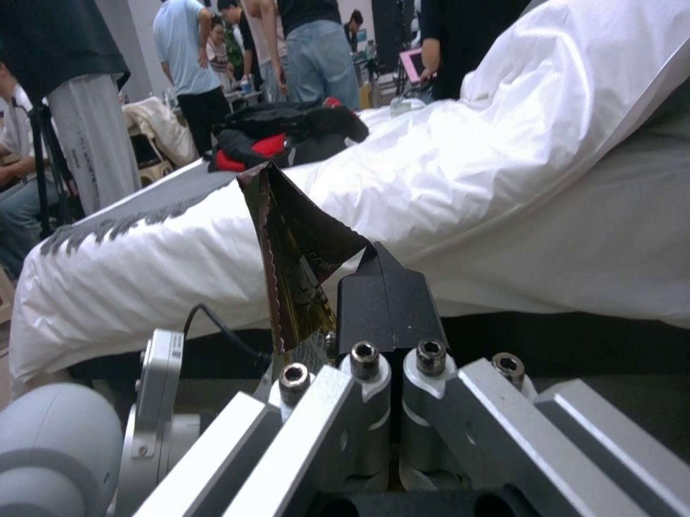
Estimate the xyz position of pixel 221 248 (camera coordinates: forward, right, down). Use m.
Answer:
(0.770, -0.276, -0.017)

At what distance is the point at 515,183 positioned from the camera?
1.852 ft

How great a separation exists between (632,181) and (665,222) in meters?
0.08

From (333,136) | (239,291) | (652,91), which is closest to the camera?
(652,91)

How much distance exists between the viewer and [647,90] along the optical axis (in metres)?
0.53

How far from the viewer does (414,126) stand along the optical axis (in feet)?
3.21

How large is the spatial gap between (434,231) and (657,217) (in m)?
0.37

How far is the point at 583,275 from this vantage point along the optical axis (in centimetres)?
62.9

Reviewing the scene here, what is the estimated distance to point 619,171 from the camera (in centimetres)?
57.2

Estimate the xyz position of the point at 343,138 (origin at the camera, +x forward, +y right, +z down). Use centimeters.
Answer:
(109.6, -1.2, -28.1)

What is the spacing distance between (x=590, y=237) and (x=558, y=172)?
0.421ft

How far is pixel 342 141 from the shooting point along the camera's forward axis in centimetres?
108.6

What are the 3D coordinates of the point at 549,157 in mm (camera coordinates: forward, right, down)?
(549, 320, -120)

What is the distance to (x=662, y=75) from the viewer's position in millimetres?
527

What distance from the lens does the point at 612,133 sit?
53.5 cm

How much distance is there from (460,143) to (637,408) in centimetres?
62.0

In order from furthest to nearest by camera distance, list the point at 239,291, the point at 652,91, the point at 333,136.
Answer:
the point at 333,136 → the point at 239,291 → the point at 652,91

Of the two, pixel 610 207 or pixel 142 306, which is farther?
pixel 142 306

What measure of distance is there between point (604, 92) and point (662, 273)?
0.874 ft

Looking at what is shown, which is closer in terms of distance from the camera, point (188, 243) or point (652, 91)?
point (652, 91)

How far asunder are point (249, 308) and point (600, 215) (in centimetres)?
69.0

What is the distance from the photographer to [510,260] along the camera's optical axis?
2.087 ft

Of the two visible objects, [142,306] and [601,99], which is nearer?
[601,99]
